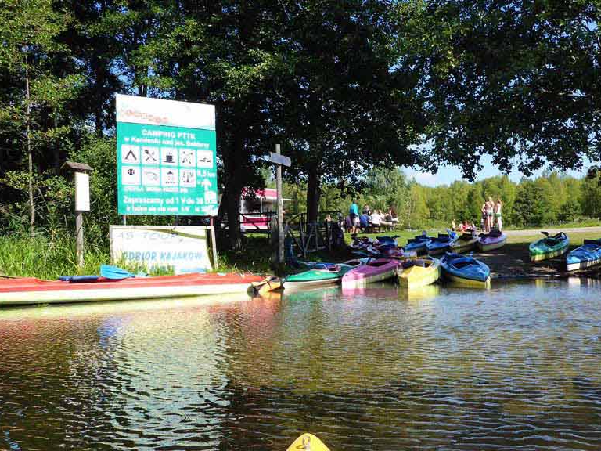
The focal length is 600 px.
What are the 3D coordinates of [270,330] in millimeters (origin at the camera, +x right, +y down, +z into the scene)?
(-492, 1722, 9858)

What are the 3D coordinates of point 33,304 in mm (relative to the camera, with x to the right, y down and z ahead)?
(-5936, 1769, 13626)

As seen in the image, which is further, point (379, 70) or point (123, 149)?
point (379, 70)

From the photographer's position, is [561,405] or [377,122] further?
[377,122]

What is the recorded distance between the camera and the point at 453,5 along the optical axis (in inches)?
727

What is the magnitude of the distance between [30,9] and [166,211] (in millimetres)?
8031

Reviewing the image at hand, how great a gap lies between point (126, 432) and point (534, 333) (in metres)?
6.34

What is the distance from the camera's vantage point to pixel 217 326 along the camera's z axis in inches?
407

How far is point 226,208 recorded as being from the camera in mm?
25207

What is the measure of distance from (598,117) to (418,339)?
11421mm

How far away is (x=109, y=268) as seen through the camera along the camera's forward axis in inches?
575

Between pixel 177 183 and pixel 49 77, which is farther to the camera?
pixel 49 77

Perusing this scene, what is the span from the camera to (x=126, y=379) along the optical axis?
22.5 feet

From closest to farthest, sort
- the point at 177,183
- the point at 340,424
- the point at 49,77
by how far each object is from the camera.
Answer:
the point at 340,424, the point at 177,183, the point at 49,77

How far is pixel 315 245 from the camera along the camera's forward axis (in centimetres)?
2471

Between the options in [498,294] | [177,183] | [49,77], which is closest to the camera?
[498,294]

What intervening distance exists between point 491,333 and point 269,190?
34.5 m

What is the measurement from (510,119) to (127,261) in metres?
11.8

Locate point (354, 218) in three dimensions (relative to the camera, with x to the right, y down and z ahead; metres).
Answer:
(3.32, -0.41, 36.65)

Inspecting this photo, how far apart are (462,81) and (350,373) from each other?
50.3ft

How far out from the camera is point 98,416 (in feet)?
18.1

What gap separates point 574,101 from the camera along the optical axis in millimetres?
17152

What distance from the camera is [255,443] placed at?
4.66 meters
